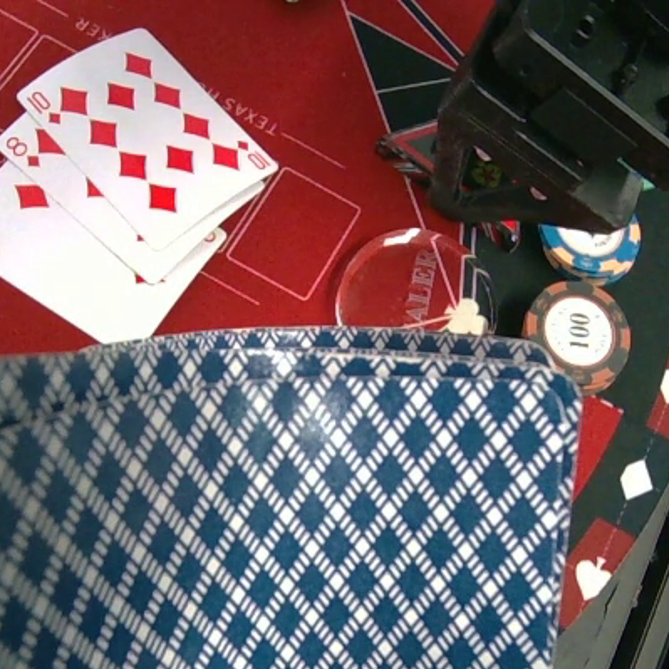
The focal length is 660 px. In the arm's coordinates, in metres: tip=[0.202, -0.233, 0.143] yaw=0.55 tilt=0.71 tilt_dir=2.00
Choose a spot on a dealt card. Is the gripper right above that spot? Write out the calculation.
Dealt card: pixel (24, 143)
Where the gripper would land: (314, 634)
Offset right in the image ~ -0.099 m
Offset up in the image ~ 0.167 m
Image right, in the arm's axes = (cos(yaw), sin(yaw)) = (cos(0.55), sin(0.55)) = (0.853, 0.523)
Image up, in the arm's axes = (-sin(yaw), cos(yaw)) = (-0.523, 0.853)
Move = offset right * image right + offset up * image up = -0.099 * (0.853, 0.523) + 0.167 * (-0.523, 0.853) = (-0.172, 0.091) m
Target = tip + move = (0.202, -0.233) + (-0.172, 0.091) = (0.030, -0.142) m
Distance to move = sqrt((-0.172)**2 + 0.091**2) = 0.195 m
Lined up (within 0.02 m)? 0.195 >= 0.02, so no
